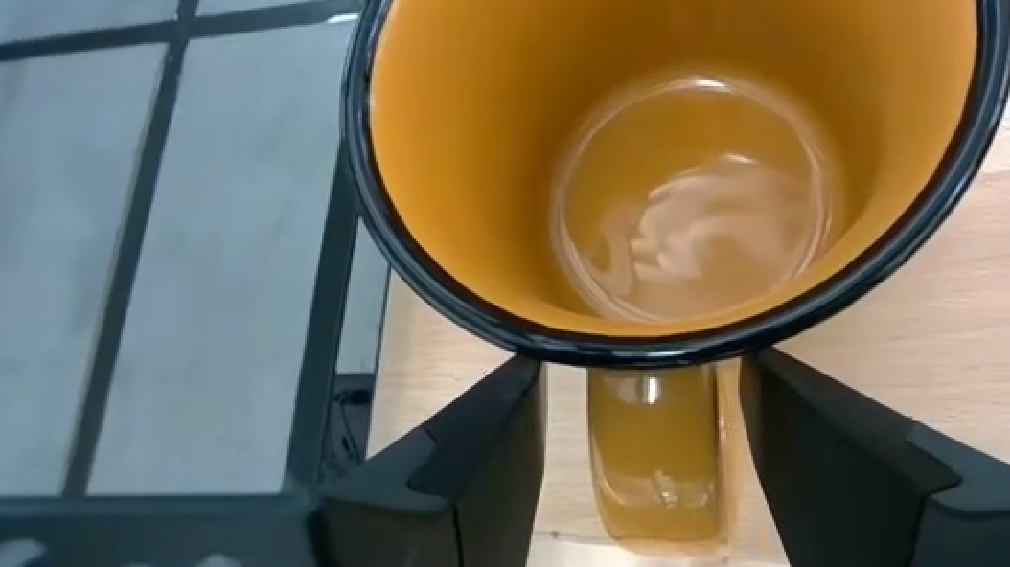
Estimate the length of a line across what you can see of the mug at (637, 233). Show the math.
True span ≈ 8.2 cm
Edges: (370, 233), (930, 233)
Apparent span = 930 - 370 = 560 px
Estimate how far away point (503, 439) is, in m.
0.073
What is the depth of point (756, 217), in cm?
13.8
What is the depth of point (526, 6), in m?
0.124
